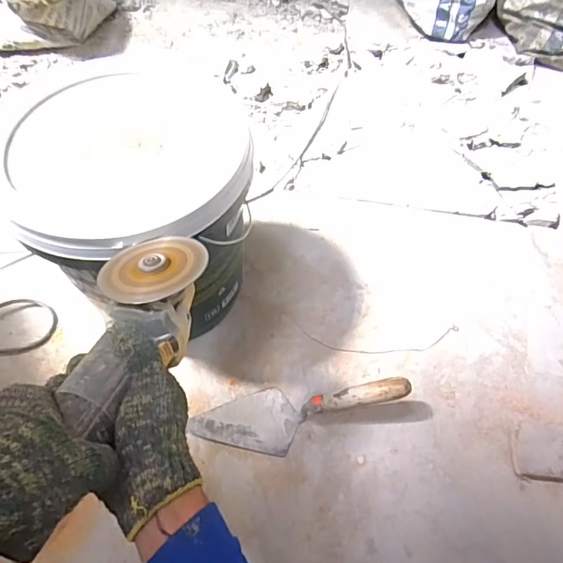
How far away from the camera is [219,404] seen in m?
0.713

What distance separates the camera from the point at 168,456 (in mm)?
349

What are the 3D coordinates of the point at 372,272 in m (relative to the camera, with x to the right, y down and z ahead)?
(0.168, -0.017, 0.839)

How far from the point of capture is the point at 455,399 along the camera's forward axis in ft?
2.352

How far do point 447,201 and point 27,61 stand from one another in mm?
1103

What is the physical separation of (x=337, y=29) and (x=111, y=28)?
64.1 cm

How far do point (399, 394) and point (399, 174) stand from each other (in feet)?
1.732

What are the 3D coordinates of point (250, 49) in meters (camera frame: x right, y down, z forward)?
(-0.083, -0.636, 1.258)

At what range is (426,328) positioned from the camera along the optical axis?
77.8 centimetres

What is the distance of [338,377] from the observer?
0.735 m

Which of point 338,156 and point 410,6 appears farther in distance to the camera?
point 410,6

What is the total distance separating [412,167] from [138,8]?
0.971 metres

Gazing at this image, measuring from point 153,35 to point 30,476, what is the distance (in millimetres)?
1309

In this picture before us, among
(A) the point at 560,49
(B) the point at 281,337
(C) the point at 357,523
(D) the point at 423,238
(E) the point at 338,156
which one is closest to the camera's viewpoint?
(C) the point at 357,523

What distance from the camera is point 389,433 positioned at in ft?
2.260

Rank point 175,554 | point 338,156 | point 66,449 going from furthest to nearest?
point 338,156
point 175,554
point 66,449

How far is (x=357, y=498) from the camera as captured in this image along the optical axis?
0.647 m

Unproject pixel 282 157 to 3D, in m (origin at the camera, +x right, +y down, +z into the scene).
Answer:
(0.004, -0.280, 1.032)

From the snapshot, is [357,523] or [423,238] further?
[423,238]

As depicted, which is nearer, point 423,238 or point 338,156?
point 423,238

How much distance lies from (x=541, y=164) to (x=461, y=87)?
0.960ft

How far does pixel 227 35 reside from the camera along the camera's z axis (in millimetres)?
1298

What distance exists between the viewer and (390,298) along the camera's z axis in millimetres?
812
